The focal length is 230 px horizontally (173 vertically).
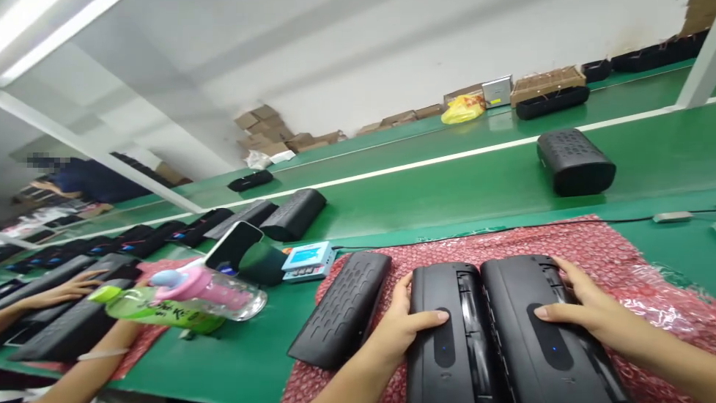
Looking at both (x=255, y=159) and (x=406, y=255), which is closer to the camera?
(x=406, y=255)

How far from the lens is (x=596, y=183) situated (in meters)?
0.350

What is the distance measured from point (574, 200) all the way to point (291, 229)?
705mm

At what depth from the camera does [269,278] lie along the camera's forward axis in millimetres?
578

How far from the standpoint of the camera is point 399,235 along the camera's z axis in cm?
53.2

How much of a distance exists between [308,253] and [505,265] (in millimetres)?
443

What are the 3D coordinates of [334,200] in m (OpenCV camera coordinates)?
(-0.075, -0.004, 0.889)

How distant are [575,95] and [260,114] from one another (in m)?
3.989

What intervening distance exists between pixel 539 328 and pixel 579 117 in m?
1.072

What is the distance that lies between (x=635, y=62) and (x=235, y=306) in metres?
1.774

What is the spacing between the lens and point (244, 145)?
14.546ft

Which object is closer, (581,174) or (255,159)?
(581,174)

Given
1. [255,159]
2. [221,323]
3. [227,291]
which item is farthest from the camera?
[255,159]

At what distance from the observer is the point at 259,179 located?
1.620 meters

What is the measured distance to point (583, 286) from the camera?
0.189 metres

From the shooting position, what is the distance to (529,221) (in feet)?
1.317

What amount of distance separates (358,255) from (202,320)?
37.6 centimetres

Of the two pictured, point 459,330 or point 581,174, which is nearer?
point 459,330

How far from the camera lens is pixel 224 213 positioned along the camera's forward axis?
1.168 meters

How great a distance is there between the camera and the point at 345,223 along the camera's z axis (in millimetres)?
709

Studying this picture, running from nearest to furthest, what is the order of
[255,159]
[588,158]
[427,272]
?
1. [427,272]
2. [588,158]
3. [255,159]

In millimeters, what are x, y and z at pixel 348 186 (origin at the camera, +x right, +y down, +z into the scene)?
(-29, -79, 965)

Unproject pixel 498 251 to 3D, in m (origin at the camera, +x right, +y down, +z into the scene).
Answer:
(0.247, 0.118, 0.361)
